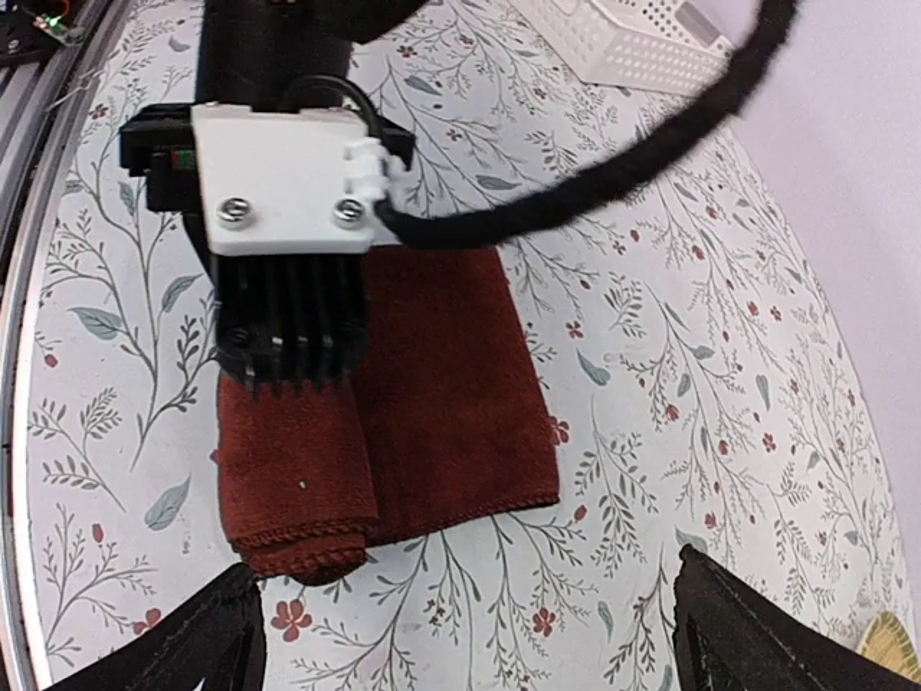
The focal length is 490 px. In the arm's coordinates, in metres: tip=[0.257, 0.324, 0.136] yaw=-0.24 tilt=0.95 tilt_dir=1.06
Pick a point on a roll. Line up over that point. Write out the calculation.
Roll: at (295, 475)
Where the gripper would land: (370, 578)
Gap right in the picture ≈ -0.036 m
Gap up in the picture ≈ 0.035 m
Picture right, in the arm's axes = (cos(yaw), sin(yaw)) = (cos(-0.24), sin(-0.24)) = (0.971, -0.238)
Picture up, in the arm's axes = (-sin(yaw), cos(yaw)) = (0.238, 0.971)
Move = gap right × picture right + gap up × picture up = -0.036 × (0.971, -0.238) + 0.035 × (0.238, 0.971) = (-0.027, 0.043) m
Goal = tip + move = (0.257, 0.324) + (-0.027, 0.043) = (0.230, 0.367) m
Length of the move = √((-0.027)² + 0.043²) = 0.051 m
Lined up before the move (within 0.02 m)? 0.051 ≥ 0.02, so no
